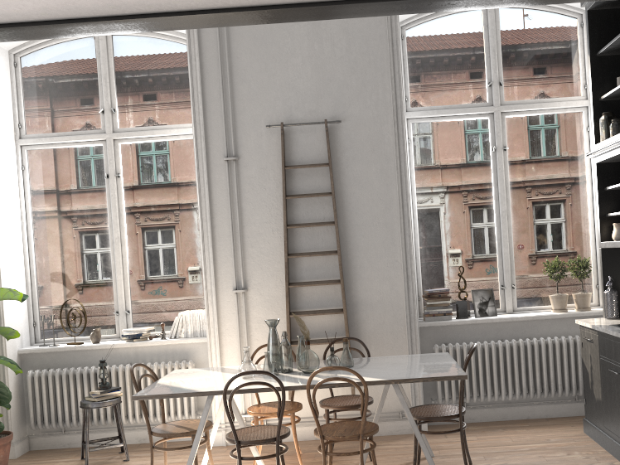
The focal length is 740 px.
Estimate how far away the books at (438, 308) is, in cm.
680.7
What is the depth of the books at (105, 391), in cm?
629.3
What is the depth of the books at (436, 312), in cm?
679.1
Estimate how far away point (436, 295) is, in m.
6.790
